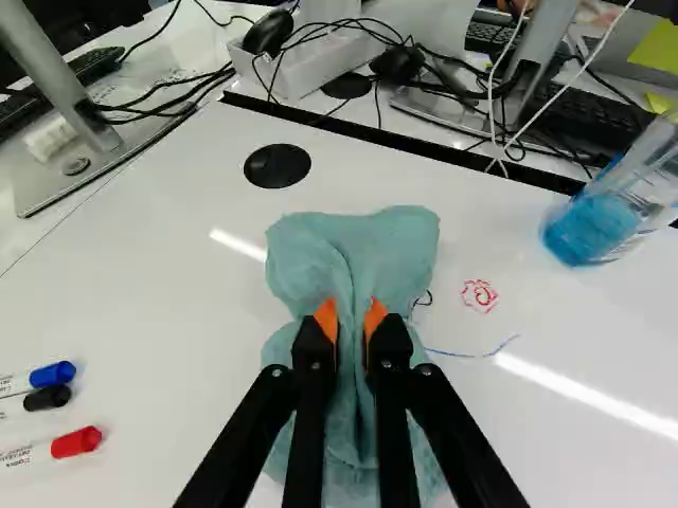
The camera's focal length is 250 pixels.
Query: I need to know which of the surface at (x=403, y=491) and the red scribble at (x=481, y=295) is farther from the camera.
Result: red scribble at (x=481, y=295)
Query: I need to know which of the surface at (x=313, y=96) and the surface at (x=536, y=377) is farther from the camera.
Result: surface at (x=313, y=96)
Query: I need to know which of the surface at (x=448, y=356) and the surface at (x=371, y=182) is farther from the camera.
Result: surface at (x=371, y=182)
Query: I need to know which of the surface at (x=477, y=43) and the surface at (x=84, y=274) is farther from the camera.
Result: surface at (x=477, y=43)
